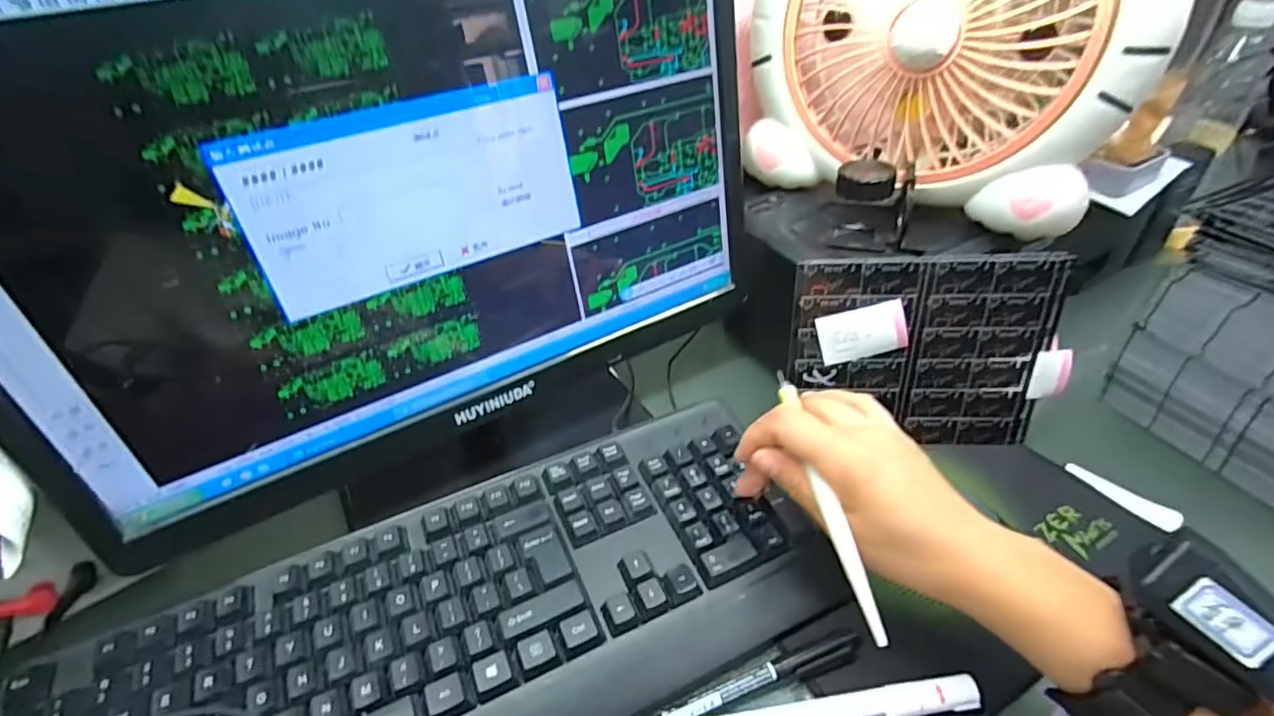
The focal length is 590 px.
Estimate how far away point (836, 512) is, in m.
0.292
